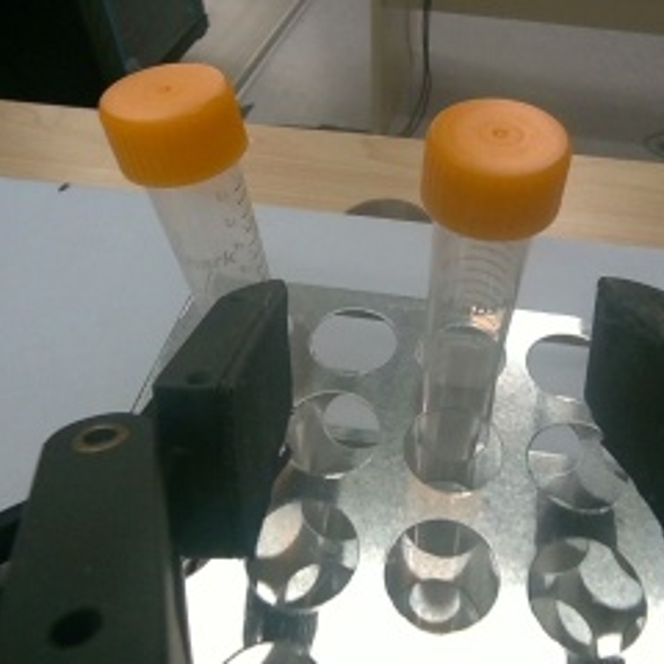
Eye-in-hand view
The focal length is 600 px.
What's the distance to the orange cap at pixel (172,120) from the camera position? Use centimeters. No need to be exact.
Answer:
9 cm.
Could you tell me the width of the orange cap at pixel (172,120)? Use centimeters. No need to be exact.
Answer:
It measures about 2 cm.
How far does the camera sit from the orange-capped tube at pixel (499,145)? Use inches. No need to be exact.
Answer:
I'd say 3 in.
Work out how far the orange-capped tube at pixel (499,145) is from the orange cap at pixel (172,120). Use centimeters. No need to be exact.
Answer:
Roughly 5 cm in a straight line.
